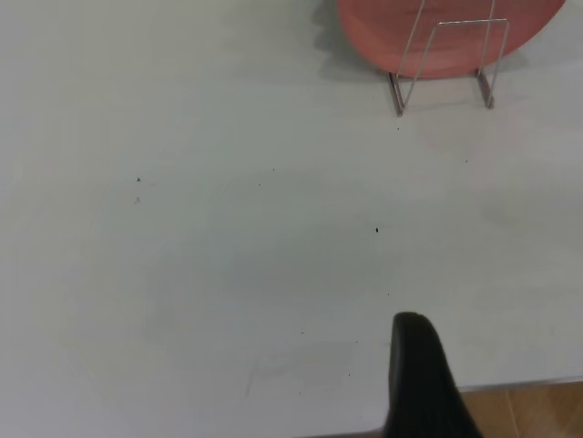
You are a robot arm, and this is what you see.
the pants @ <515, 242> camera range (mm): Not visible
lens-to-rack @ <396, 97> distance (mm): 540
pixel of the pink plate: <373, 28>
